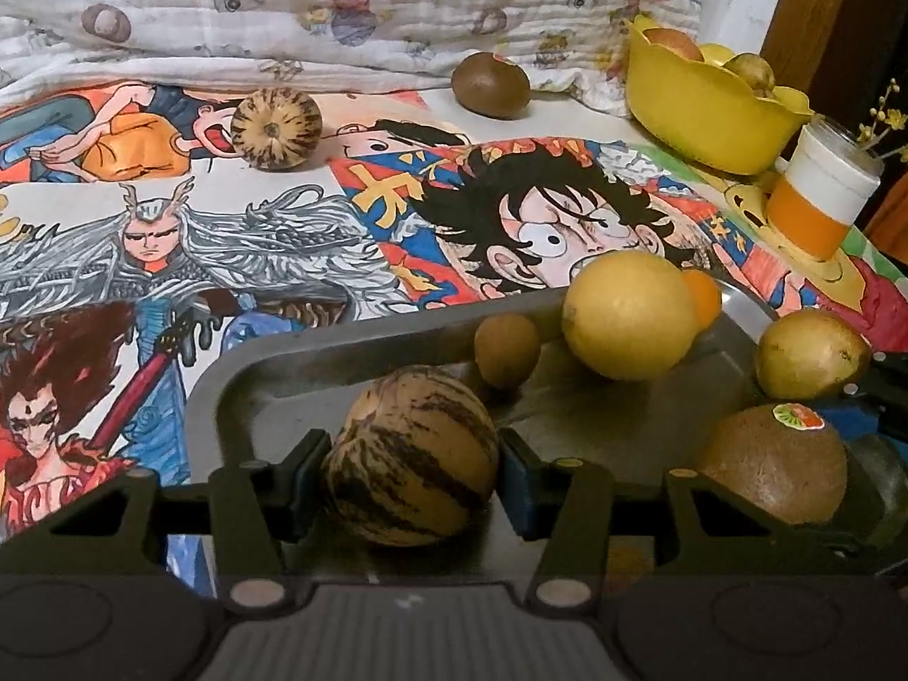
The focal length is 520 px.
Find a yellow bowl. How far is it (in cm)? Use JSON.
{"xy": [702, 116], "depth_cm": 37.4}
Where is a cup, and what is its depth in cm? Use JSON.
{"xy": [821, 193], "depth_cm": 31.1}
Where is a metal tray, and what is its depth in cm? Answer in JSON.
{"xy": [238, 383], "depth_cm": 17.3}
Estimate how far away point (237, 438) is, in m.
0.162
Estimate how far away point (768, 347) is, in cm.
20.9
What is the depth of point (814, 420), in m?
0.145
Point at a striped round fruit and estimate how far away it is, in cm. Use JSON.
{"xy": [413, 454], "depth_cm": 12.1}
